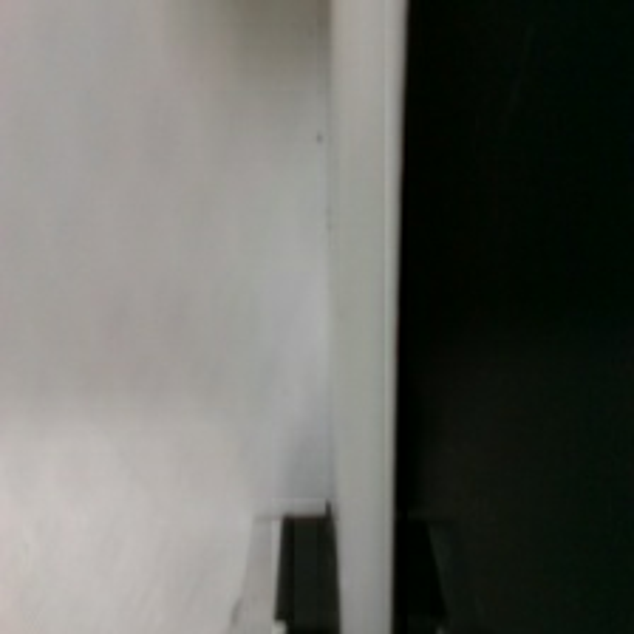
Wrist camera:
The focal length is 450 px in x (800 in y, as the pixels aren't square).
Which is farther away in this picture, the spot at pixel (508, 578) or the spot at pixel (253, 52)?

the spot at pixel (508, 578)

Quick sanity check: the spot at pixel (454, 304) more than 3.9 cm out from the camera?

yes

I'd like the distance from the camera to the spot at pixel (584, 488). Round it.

9 cm

